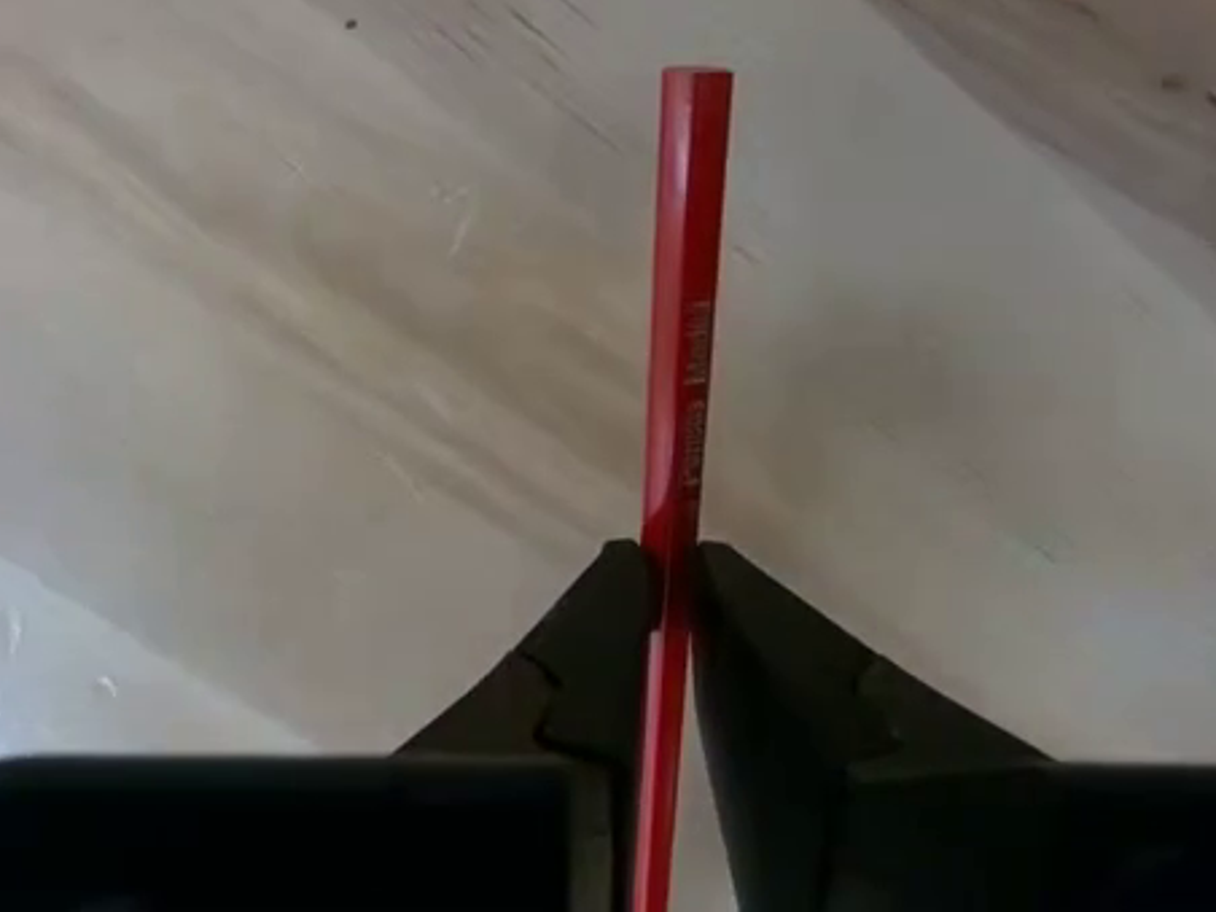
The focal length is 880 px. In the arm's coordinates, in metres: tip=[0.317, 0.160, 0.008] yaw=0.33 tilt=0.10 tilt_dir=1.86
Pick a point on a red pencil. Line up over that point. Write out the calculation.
Red pencil: pixel (676, 348)
Going straight down, the gripper lands at: (671, 528)
Offset right in the picture ≈ -0.002 m
Offset up in the picture ≈ 0.031 m
Picture right, in the arm's axes = (cos(yaw), sin(yaw)) = (cos(0.33), sin(0.33)) = (0.946, 0.324)
Picture up, in the arm's axes = (-sin(yaw), cos(yaw)) = (-0.324, 0.946)
Move = offset right * picture right + offset up * picture up = -0.002 * (0.946, 0.324) + 0.031 * (-0.324, 0.946) = (-0.012, 0.029) m
New position = tip + move = (0.317, 0.160) + (-0.012, 0.029) = (0.305, 0.189) m
Distance to move = sqrt((-0.012)^2 + 0.029^2) = 0.031 m
Lined up to begin with (within 0.02 m)? 0.031 >= 0.02, so no
